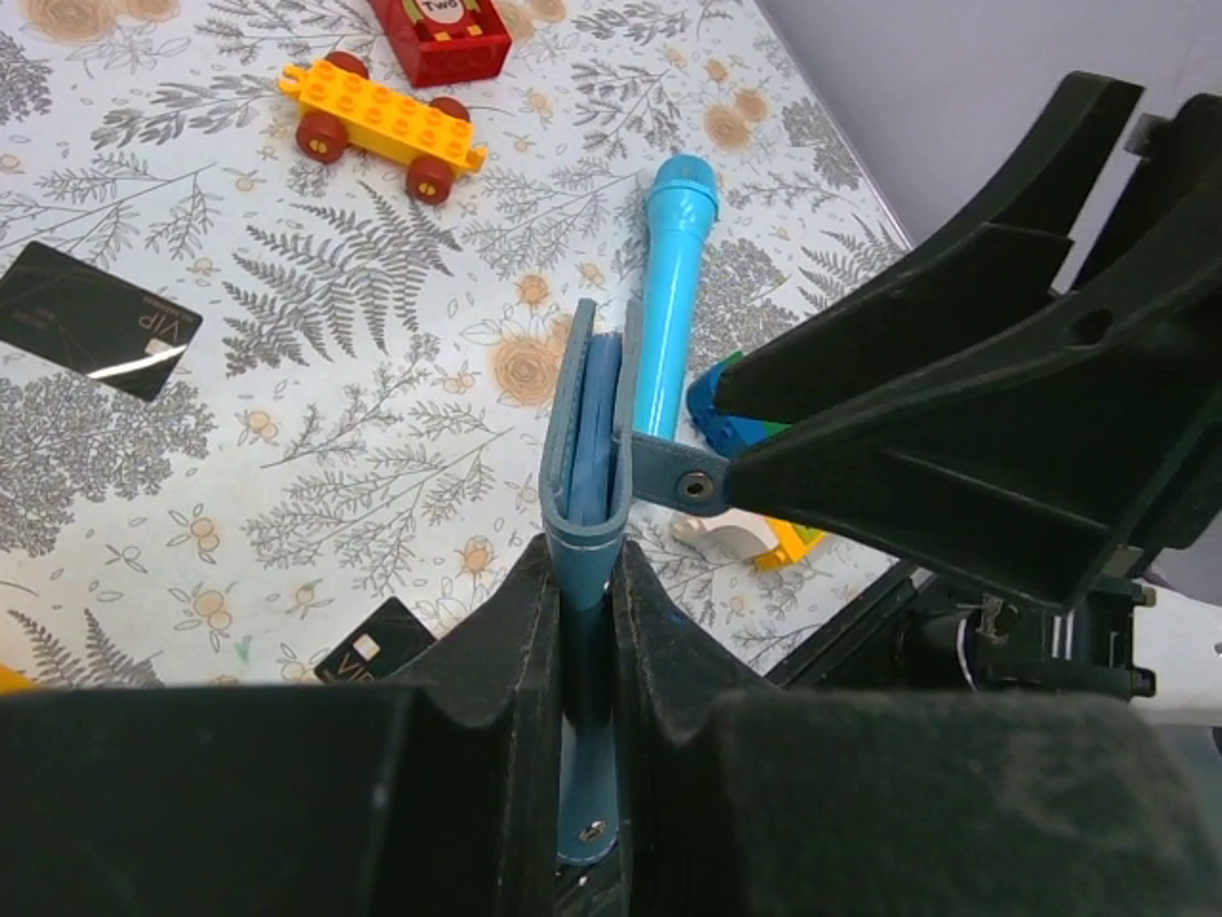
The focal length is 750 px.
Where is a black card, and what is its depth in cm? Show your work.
Location: (69, 314)
Edge pixels: (71, 367), (111, 276)
Size in pixels = sqrt((111 - 71)^2 + (367 - 276)^2) = 99 px
Real size: about 5.1 cm
Distance = focal length * real size / size in pixels = 750 * 5.1 / 99 = 38.6 cm
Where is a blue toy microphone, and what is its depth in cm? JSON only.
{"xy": [680, 205], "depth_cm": 48.6}
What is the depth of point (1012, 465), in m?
0.161
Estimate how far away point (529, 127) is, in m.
0.506
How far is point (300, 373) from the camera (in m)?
0.400
